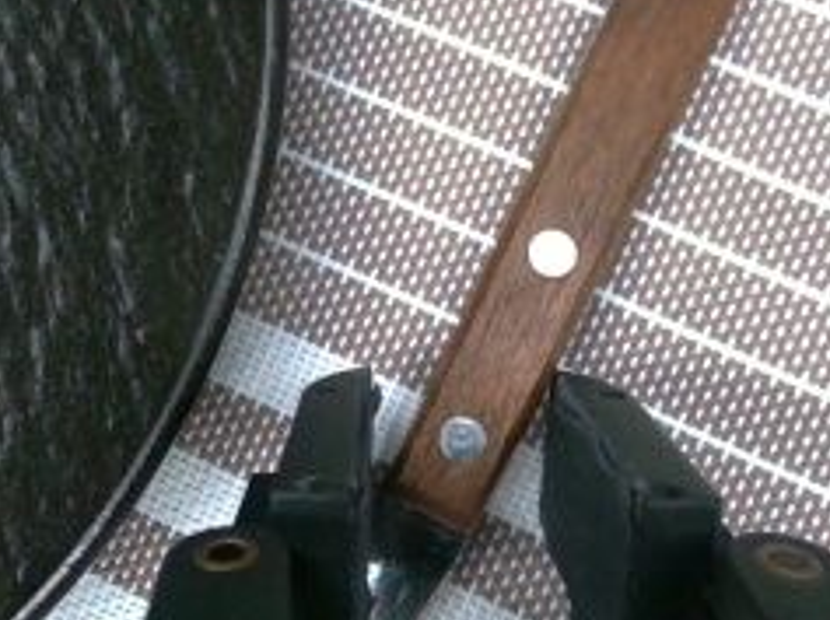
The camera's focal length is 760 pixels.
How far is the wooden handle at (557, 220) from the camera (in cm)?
10.9
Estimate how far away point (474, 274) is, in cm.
11.6
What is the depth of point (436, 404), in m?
0.095
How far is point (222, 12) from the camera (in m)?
0.099
